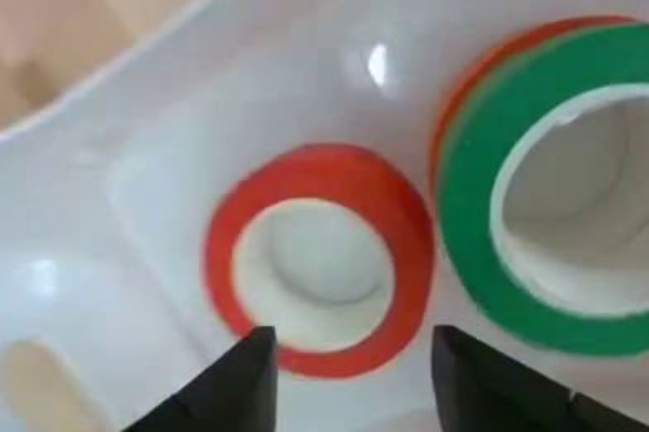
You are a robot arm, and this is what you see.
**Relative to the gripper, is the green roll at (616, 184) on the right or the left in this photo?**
right

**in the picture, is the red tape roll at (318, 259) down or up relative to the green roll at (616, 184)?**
down

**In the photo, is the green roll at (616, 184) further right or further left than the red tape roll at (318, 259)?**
right

